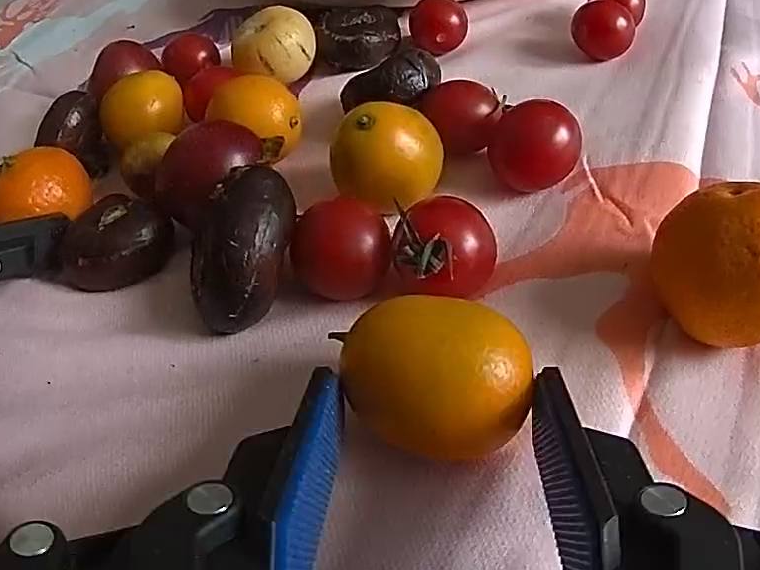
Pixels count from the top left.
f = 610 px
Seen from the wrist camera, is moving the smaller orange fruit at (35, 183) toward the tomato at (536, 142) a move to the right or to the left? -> Right.
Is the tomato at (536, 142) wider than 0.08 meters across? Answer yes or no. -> No.
